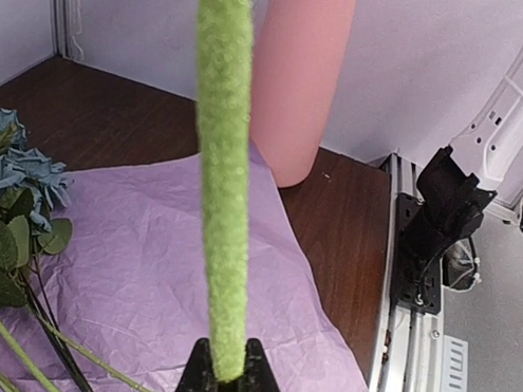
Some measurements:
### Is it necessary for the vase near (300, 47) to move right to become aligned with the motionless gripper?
No

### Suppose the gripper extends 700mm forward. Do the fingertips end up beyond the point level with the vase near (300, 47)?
Yes

